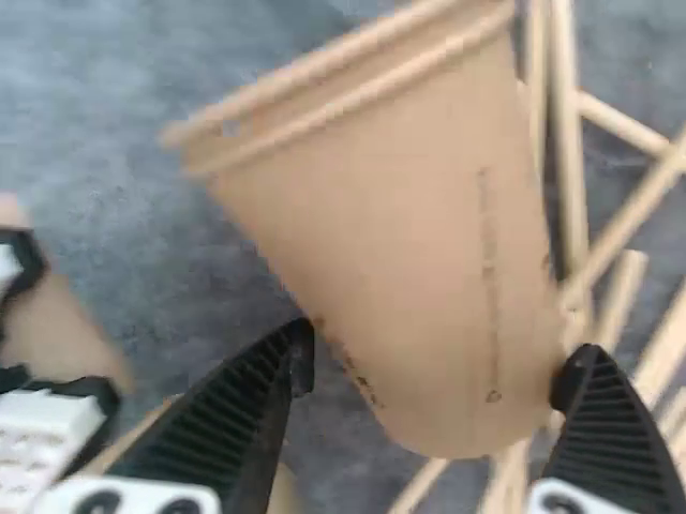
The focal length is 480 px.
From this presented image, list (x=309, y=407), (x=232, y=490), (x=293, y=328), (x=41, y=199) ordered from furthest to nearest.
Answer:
1. (x=309, y=407)
2. (x=41, y=199)
3. (x=293, y=328)
4. (x=232, y=490)

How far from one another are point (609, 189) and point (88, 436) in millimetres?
182

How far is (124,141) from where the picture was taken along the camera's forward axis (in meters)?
0.142

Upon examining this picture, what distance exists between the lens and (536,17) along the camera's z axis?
0.431 feet

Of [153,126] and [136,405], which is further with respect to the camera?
[136,405]

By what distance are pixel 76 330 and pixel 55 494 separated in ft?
0.340

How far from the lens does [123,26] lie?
0.134 meters

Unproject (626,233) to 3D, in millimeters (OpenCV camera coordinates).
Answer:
(79, -7, 141)

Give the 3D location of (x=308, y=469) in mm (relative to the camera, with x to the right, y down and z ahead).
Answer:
(-16, 75, 172)

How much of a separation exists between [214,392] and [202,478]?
0.020 m

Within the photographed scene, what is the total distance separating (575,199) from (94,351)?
0.161 metres

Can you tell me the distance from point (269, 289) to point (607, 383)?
3.83 inches

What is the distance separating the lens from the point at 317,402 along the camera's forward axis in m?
0.165

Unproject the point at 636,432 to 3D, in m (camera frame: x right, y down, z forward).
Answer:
(0.052, 0.032, 0.090)

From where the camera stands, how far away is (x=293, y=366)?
0.117m

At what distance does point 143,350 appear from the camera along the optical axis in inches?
6.25

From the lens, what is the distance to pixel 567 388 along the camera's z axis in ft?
0.372

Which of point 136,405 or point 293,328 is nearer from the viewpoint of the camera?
point 293,328

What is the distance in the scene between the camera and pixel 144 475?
78 mm

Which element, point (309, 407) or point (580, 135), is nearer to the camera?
point (580, 135)

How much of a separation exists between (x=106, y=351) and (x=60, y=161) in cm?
6.3

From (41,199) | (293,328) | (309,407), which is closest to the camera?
(293,328)

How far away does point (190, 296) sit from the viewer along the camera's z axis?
0.507ft
